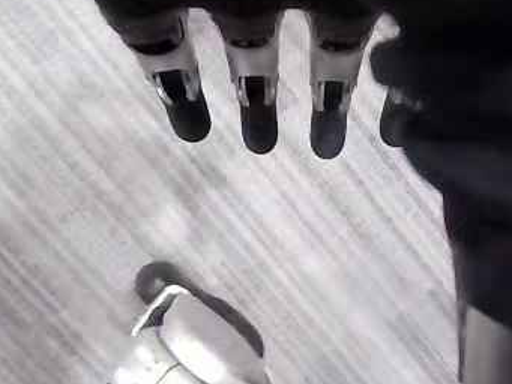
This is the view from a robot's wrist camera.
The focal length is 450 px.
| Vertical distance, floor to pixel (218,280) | 0.0cm |
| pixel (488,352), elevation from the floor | 50.7cm |
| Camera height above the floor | 58.3cm |
